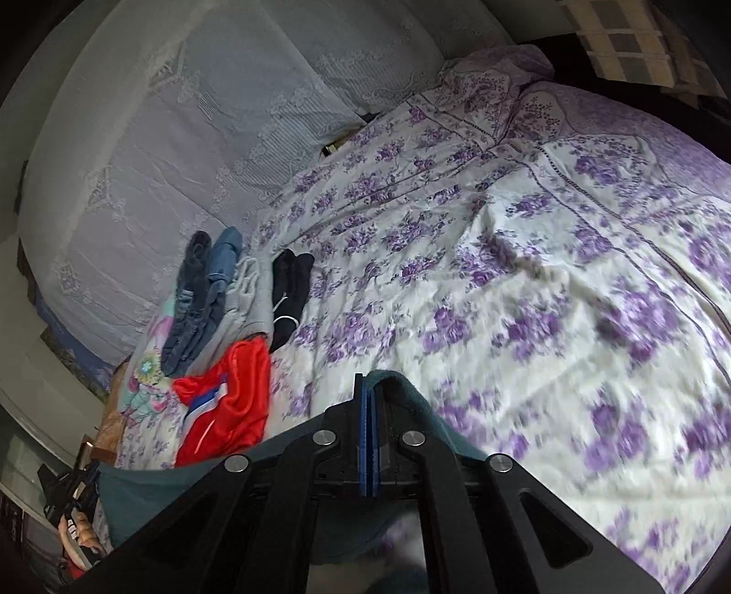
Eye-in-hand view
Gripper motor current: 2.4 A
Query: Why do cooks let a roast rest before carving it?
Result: To help it keep its juices
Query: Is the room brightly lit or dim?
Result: Dim
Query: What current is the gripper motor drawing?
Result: 2.4 A
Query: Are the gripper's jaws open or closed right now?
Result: The gripper is closed, pinching some teal fabric.
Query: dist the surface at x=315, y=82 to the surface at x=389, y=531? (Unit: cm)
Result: 68.3 cm
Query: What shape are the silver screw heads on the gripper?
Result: Round
